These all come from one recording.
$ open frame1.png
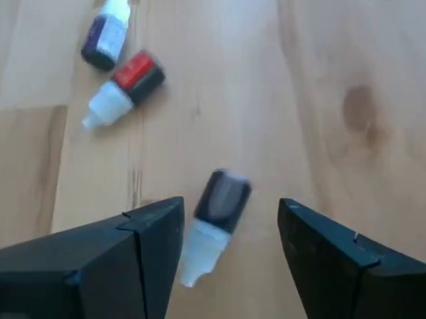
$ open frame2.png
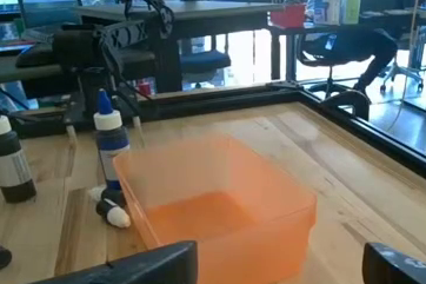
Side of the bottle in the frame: left.
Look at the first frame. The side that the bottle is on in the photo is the left.
